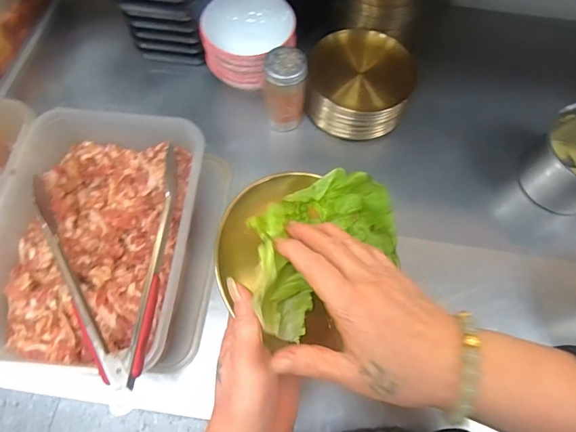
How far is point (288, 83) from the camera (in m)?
0.578
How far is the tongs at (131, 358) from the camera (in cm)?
44.3
